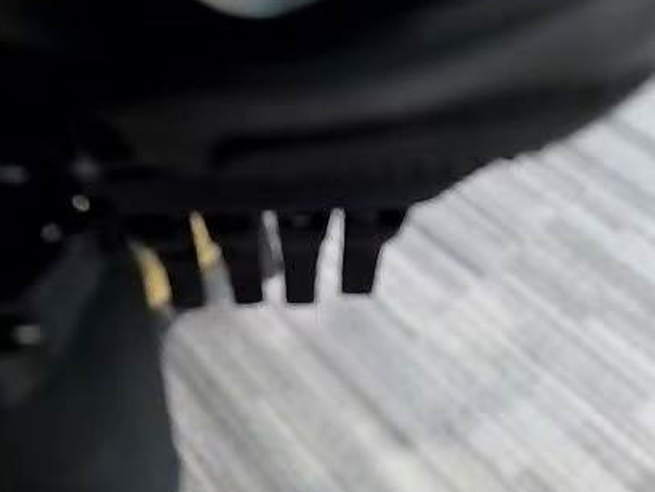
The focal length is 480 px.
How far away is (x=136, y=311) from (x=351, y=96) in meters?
0.05

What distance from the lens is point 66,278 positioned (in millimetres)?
64

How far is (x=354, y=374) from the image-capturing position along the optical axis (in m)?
0.58

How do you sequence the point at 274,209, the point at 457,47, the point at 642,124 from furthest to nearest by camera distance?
1. the point at 642,124
2. the point at 274,209
3. the point at 457,47

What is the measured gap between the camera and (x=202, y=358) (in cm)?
59.5

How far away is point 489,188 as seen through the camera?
0.69m

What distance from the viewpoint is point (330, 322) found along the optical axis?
24.07 inches

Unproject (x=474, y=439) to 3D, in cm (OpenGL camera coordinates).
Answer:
(16.6, -21.8, -53.5)

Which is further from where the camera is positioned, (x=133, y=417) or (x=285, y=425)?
(x=285, y=425)

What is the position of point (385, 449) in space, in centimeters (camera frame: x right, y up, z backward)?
(6.6, -23.0, -53.1)

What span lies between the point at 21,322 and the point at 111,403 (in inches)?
0.86

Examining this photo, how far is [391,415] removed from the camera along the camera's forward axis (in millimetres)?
549

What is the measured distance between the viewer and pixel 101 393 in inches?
2.80

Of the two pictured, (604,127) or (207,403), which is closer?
(207,403)

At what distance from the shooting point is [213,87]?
53 millimetres

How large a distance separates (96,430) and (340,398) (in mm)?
518

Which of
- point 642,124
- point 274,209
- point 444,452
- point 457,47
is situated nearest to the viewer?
point 457,47

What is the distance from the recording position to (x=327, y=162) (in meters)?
0.06

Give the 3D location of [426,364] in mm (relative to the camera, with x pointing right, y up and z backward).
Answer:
(119, -143, -579)

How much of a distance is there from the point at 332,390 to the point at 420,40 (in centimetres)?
55.2

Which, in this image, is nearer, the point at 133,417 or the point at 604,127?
the point at 133,417

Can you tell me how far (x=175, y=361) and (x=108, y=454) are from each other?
21.93 inches
